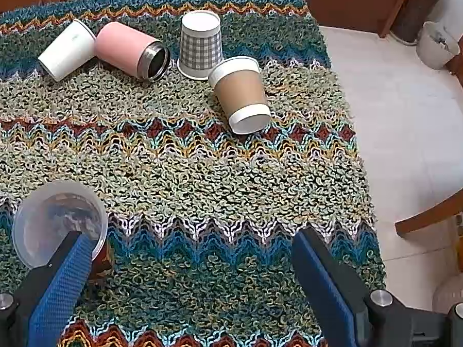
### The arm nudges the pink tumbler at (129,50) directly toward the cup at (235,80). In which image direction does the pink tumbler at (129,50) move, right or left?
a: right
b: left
a: right

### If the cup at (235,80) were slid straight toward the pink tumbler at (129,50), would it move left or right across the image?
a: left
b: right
a: left

